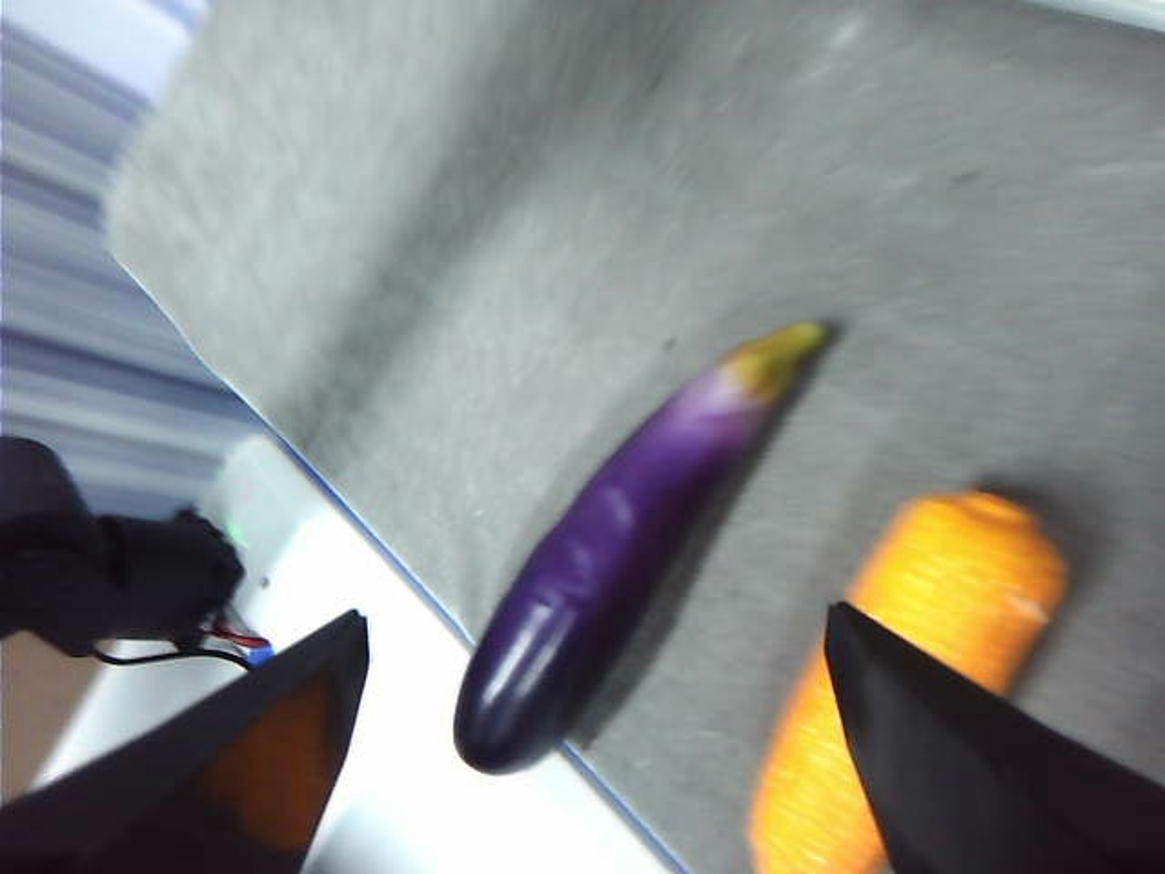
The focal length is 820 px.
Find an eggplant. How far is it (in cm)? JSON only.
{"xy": [619, 556], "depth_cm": 28.6}
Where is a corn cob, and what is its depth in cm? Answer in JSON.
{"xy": [960, 592], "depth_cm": 22.5}
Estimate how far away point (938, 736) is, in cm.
8.9
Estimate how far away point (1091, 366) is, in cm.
25.1
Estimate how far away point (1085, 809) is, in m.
0.070
